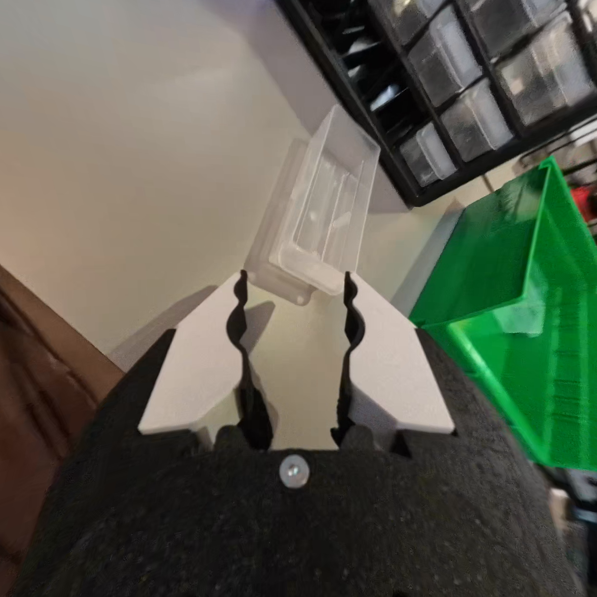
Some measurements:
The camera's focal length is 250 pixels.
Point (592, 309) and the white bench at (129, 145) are 0.548 m apart.
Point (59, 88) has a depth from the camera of 0.141 m.
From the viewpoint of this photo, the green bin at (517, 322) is 0.356 m away.
